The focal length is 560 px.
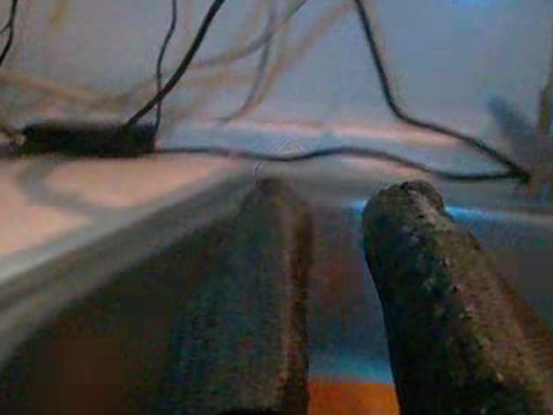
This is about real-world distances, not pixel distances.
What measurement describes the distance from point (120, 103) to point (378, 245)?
22.05 inches

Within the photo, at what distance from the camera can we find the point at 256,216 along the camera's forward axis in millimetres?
88

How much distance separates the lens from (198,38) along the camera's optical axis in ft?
1.585

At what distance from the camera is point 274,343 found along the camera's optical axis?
0.204ft

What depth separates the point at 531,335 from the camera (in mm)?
62

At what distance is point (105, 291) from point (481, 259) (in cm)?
26.2

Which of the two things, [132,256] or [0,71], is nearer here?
[132,256]

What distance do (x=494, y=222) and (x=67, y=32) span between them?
49.6 centimetres

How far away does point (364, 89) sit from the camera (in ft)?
1.687

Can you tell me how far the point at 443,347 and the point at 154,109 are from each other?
56.4 cm

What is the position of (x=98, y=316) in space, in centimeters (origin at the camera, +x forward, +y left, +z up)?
(29.6, 9.3, -5.6)

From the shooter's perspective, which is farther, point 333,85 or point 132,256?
point 333,85

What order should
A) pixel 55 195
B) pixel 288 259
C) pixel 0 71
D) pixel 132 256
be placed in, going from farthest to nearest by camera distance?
pixel 0 71 > pixel 55 195 > pixel 132 256 > pixel 288 259

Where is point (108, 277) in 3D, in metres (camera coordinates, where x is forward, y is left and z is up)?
(0.309, 0.092, -0.038)

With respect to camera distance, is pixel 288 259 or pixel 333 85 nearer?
pixel 288 259

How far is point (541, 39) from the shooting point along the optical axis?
43.7 centimetres

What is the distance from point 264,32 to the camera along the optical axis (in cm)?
53.4

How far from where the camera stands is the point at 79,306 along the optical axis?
0.933ft

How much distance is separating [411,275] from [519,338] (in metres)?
0.019

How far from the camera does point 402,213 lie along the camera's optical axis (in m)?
0.089

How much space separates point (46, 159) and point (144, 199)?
194mm

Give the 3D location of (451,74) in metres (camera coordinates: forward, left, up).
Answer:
(0.472, -0.152, 0.116)

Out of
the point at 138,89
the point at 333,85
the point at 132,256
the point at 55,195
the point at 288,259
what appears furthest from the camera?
the point at 138,89
